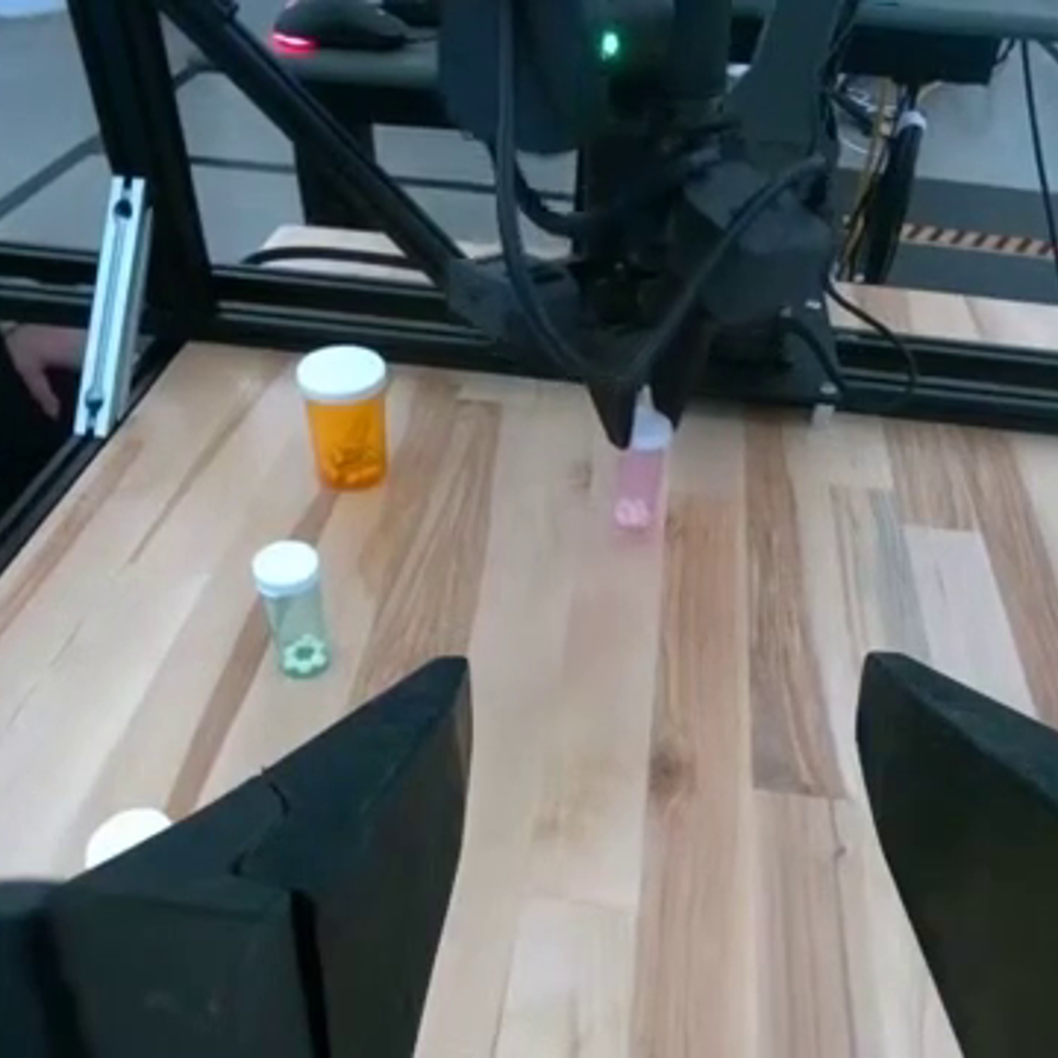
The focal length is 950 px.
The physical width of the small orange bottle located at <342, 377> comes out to 4cm.
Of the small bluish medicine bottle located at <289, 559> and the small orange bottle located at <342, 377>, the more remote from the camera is the small orange bottle.
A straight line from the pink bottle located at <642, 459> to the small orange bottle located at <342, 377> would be 16cm long.
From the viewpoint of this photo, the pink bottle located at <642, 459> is 47cm away.
